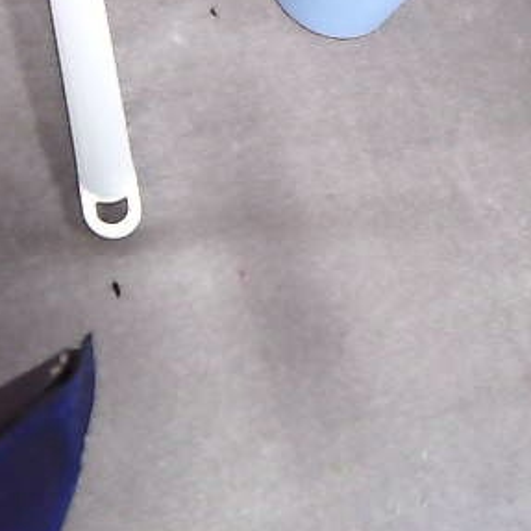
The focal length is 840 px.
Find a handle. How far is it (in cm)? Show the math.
Position in the image: (108, 178)
Edge pixels: (56, 29), (107, 21)
Apparent size = sqrt((107 - 56)^2 + (29 - 21)^2) = 52 px
Real size ≈ 1.8 cm
Distance from the camera = focal length * real size / apparent size = 840 * 1.8 / 52 = 29.1 cm
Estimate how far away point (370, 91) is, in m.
0.346
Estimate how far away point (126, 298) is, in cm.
28.2
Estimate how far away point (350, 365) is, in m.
0.297
